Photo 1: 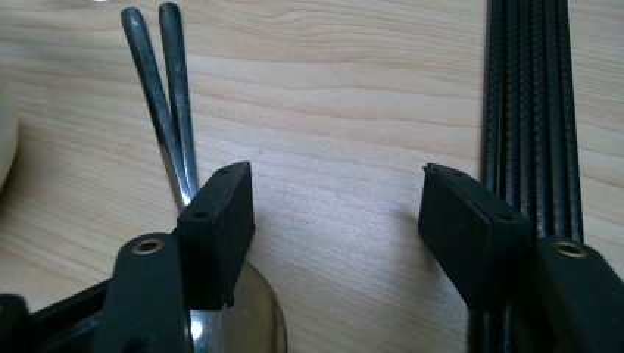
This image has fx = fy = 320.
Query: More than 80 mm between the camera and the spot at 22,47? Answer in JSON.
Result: {"answer": true}
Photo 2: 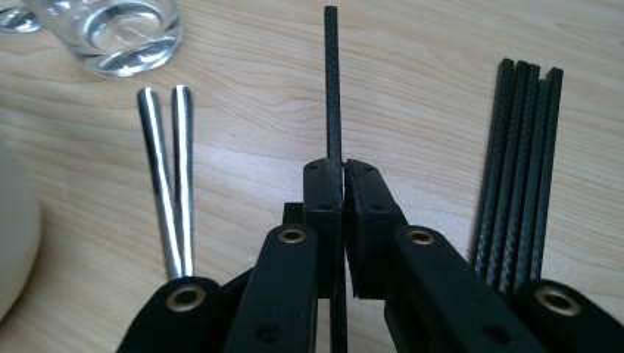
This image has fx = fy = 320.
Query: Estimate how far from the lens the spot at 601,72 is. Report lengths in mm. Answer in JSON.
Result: {"answer_mm": 188}
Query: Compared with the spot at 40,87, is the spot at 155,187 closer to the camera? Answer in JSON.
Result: {"answer": true}
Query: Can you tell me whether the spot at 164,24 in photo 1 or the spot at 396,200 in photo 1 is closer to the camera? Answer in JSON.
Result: {"answer": "spot at 396,200 in photo 1"}
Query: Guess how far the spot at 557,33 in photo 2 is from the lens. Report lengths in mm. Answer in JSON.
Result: {"answer_mm": 204}
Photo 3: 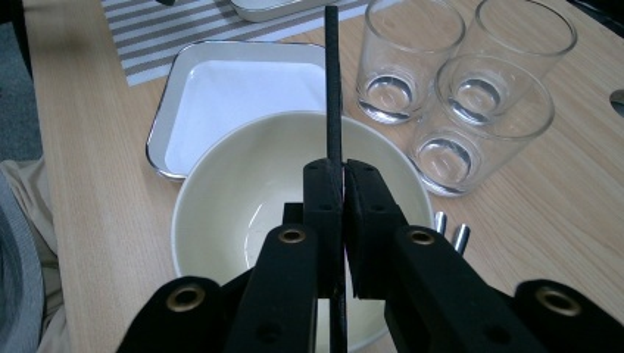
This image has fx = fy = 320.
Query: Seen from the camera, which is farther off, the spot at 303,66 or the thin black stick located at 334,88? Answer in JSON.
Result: {"answer": "spot at 303,66"}
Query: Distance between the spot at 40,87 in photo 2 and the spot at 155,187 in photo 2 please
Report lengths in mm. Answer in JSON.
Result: {"answer_mm": 98}
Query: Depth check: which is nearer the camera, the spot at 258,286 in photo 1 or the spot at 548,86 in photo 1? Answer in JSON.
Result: {"answer": "spot at 258,286 in photo 1"}
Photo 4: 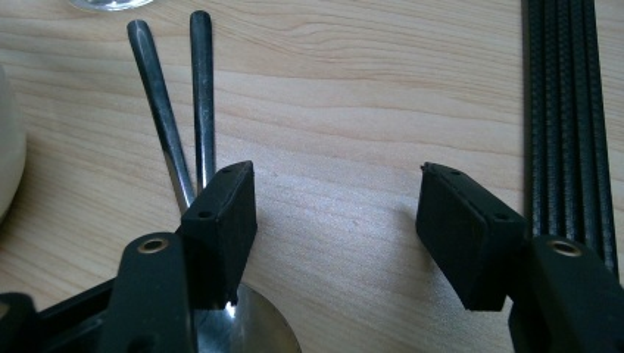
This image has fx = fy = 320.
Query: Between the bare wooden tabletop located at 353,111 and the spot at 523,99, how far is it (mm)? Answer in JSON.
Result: {"answer_mm": 73}
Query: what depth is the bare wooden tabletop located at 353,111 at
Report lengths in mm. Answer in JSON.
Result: {"answer_mm": 131}
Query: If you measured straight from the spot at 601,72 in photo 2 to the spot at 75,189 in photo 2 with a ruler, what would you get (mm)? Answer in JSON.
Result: {"answer_mm": 292}
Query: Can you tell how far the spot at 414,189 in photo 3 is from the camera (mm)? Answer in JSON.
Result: {"answer_mm": 157}
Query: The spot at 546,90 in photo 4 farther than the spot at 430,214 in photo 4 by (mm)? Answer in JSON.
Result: {"answer_mm": 47}
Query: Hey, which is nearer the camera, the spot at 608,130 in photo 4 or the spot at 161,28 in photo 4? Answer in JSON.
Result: {"answer": "spot at 608,130 in photo 4"}
